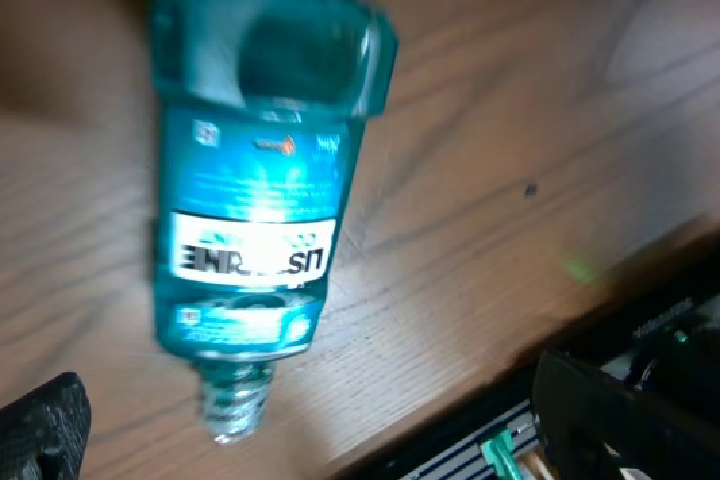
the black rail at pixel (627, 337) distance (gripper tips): 0.291 m.
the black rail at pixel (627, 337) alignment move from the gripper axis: Right by 0.216 m; down by 0.105 m.
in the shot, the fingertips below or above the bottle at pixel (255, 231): Below.
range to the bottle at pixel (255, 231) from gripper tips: 0.071 m.
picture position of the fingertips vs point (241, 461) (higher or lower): Higher.
